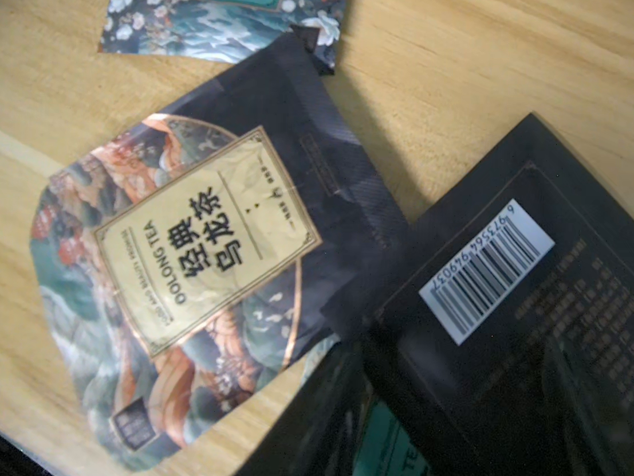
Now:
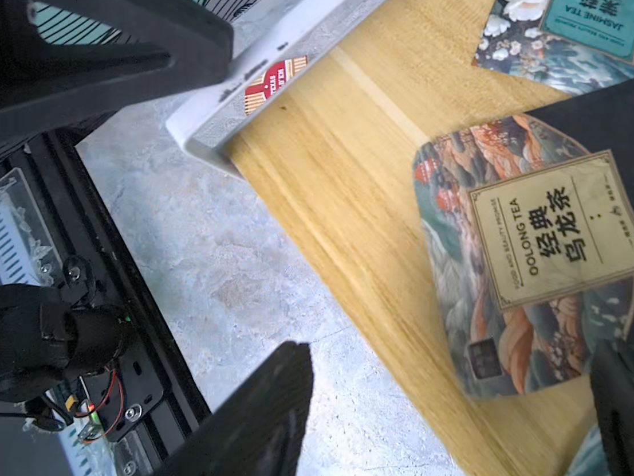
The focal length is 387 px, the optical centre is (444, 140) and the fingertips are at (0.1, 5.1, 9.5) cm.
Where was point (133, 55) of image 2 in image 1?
out of view
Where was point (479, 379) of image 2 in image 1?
[134, 450]
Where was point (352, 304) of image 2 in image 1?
out of view
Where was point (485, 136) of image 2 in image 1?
[115, 155]
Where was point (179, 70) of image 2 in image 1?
out of view
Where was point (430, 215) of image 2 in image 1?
[53, 276]
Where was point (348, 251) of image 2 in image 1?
out of view
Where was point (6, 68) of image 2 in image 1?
out of view
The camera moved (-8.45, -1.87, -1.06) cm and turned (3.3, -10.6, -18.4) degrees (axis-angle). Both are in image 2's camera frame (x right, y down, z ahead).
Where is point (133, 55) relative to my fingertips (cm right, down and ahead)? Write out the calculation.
In image 1: out of view, so can't triangulate
Depth ≈ 11.9 cm
Right of the camera = (x − centre x) × depth ÷ focal length = (133 − 444) × 11.9 ÷ 387 = -9.6 cm
Down from the camera = (y − centre y) × depth ÷ focal length = (55 − 140) × 11.9 ÷ 387 = -2.6 cm
From the fingertips = (right, down, depth) − fingertips = (-9.6, -2.6, 11.9) − (0.1, 5.1, 9.5) = (-9.7, -7.7, 2.4) cm
Between the fingers? no
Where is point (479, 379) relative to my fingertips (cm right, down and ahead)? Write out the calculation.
In image 1: (134, 450)
Lens distortion: small
With the camera's turn undone = (134, 450) rotated by (-3.3, 10.6, 18.4) degrees = (155, 348)
Disparity in x = 155 − 479 = -324 px
Pixels from centre = 155 − 444 = -289 px
Depth = (focal length × move right − pixels from centre × move ahead) ÷ disparity = (387 × (-8.45) − (-289) × (-1.06)) ÷ (-324) = (-3270.15 − 306.34) ÷ (-324) = -3576.49 ÷ (-324) = 11.0 cm
Right of the camera ≈ 1.0 cm
Down from the camera ≈ 6.3 cm
From the fingertips = (right, down, depth) − fingertips = (1.0, 6.3, 11.0) − (0.1, 5.1, 9.5) = (0.9, 1.2, 1.5) cm
Between the fingers? maybe
